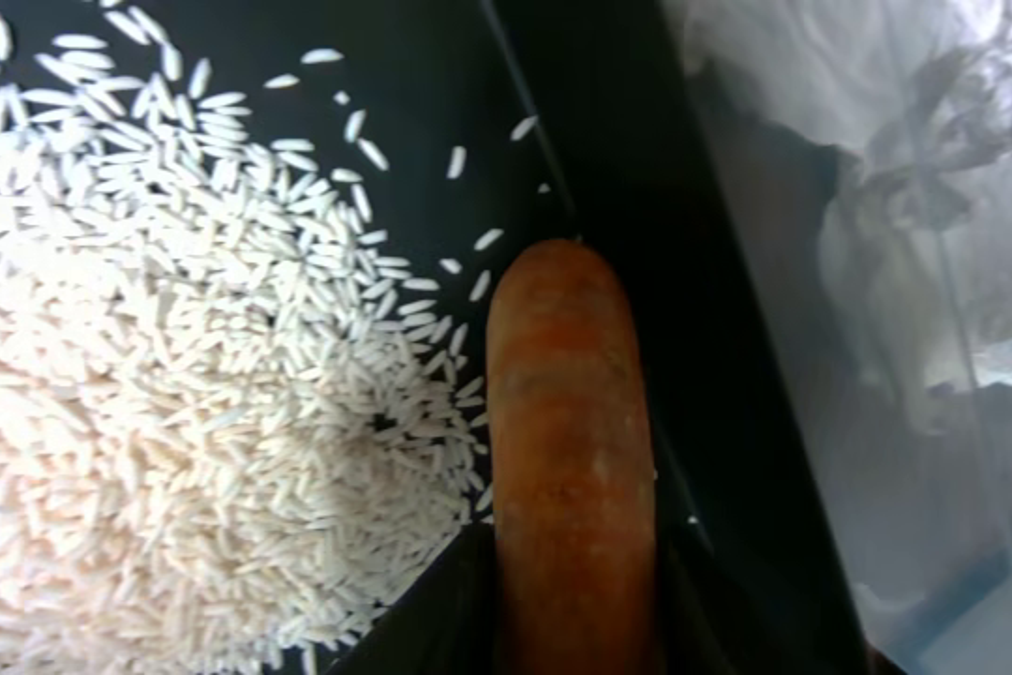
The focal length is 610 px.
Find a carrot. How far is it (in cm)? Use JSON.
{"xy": [574, 484], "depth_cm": 8.3}
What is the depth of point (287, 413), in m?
0.12
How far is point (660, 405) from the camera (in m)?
0.14
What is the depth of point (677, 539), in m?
0.08
